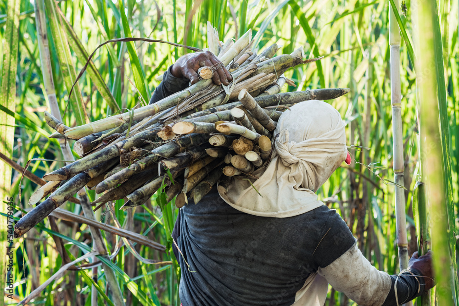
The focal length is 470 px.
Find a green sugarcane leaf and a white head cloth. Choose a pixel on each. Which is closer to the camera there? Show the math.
Green sugarcane leaf: at (91, 65), depth ≈ 149.9 cm
White head cloth: at (294, 163), depth ≈ 132.1 cm
Compare the depths: 132.1 < 149.9
Answer: white head cloth
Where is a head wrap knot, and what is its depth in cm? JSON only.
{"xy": [285, 148], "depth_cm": 129.5}
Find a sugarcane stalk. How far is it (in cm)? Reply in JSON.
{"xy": [136, 112], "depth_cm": 122.1}
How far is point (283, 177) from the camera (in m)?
1.314
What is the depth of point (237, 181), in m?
1.360
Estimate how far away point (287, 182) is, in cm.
131.0
